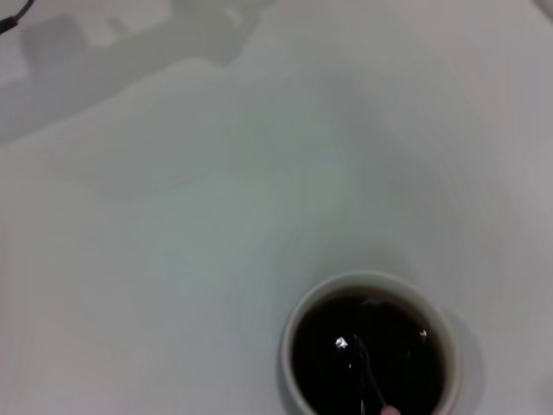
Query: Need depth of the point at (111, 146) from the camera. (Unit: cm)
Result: 38.7 cm
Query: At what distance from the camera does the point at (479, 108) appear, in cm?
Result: 38.7 cm
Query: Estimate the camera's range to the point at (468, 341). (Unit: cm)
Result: 31.8 cm
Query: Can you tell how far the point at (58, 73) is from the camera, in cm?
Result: 42.0 cm
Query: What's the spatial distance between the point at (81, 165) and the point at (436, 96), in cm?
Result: 26.6 cm
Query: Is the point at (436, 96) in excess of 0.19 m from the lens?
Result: yes
